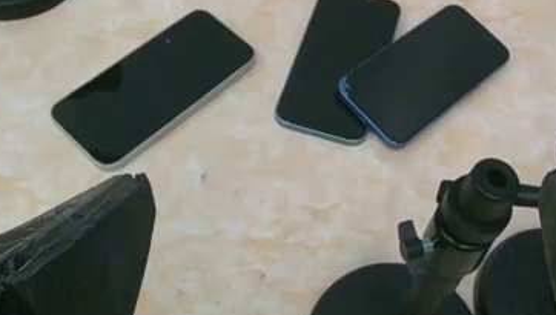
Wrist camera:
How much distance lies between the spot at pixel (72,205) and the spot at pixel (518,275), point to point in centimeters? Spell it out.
Thirty-seven centimetres
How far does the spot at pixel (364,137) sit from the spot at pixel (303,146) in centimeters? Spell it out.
Five centimetres
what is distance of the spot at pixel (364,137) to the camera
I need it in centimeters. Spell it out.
Forty-nine centimetres
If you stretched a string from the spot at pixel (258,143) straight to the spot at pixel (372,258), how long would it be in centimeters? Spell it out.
Twelve centimetres
